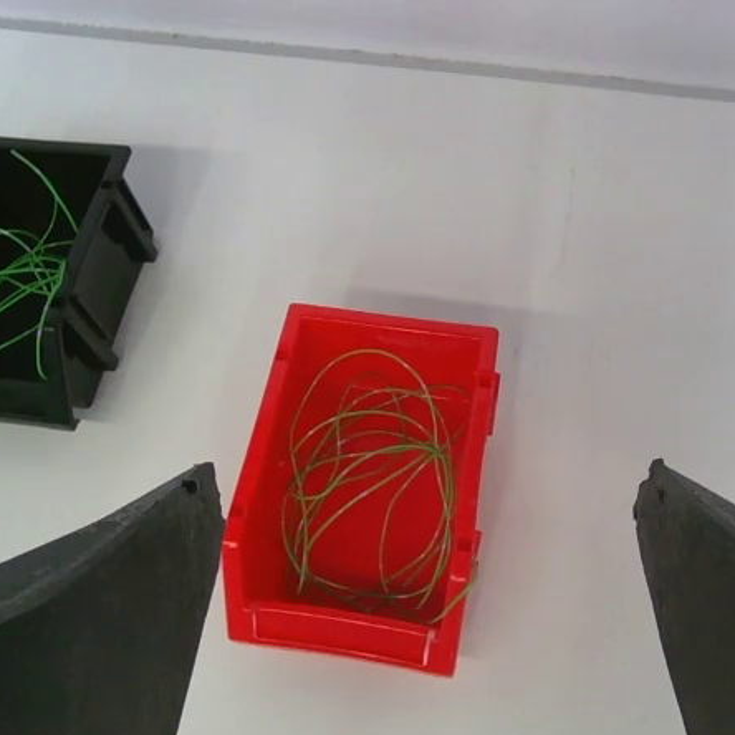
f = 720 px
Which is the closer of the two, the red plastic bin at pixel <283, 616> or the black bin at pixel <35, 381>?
red plastic bin

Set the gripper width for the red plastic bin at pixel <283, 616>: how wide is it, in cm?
11.8

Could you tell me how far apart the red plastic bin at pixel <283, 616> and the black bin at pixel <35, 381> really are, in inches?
8.1

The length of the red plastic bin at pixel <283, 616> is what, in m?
0.179

